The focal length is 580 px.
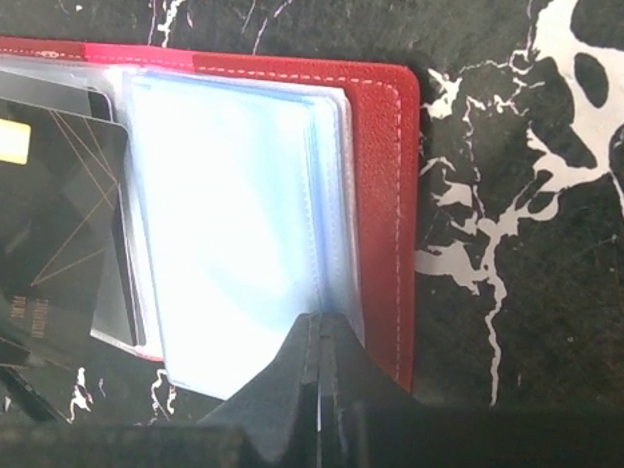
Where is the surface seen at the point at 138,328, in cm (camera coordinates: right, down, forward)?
(-5.7, 3.1, 19.1)

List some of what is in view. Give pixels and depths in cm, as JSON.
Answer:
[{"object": "gold chip", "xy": [11, 141], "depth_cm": 14.9}]

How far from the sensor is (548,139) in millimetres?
111

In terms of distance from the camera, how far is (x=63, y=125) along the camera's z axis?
15.1 centimetres

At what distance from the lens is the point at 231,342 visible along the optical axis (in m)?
0.168

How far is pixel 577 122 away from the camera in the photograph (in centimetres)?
10.7

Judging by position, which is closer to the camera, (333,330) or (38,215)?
(333,330)

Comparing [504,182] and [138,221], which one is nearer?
[504,182]

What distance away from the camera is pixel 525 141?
4.48 inches

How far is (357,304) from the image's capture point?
0.144 meters

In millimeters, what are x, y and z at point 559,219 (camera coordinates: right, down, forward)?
(50, -3, 116)

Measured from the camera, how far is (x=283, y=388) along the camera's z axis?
0.091m

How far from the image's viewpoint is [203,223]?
0.513 ft

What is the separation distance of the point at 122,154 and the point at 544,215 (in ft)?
0.356

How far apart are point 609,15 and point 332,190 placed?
6.4cm

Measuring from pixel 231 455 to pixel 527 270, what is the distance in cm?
10.2

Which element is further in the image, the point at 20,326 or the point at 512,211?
the point at 20,326
